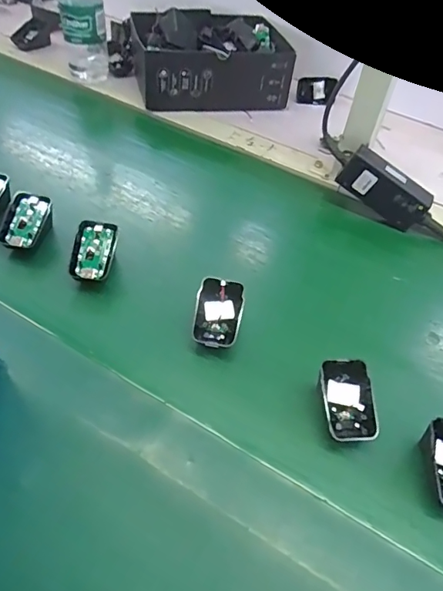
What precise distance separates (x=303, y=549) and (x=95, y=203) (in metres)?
0.457

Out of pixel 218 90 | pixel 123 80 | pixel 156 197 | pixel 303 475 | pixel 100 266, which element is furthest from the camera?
pixel 123 80

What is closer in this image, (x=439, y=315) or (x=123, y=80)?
(x=439, y=315)

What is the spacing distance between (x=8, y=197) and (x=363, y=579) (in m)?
0.517

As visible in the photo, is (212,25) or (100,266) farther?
(212,25)

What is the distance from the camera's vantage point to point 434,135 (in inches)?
31.97

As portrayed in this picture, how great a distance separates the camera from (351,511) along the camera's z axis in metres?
0.373

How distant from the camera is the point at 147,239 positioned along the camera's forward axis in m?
0.568

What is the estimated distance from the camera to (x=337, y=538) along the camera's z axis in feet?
1.162

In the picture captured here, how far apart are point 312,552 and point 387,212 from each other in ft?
1.373

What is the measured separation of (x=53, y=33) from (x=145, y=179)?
484 millimetres

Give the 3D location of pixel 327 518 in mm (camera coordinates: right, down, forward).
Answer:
(81, 172, 362)

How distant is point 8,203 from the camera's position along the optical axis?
0.540m

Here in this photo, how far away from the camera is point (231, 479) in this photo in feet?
1.210

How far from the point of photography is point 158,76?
0.724 metres

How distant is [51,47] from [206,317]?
29.40 inches

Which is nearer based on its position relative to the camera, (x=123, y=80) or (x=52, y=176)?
(x=52, y=176)

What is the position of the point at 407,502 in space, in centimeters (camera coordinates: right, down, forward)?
(15.2, 16.8, 38.2)

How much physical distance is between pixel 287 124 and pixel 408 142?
20.5 centimetres

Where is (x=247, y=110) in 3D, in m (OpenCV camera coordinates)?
(0.044, -0.312, 0.791)

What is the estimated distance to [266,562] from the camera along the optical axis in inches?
13.21

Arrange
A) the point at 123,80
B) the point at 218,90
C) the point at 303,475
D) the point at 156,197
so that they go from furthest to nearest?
the point at 123,80 → the point at 218,90 → the point at 156,197 → the point at 303,475

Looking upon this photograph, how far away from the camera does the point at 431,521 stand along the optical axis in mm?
374
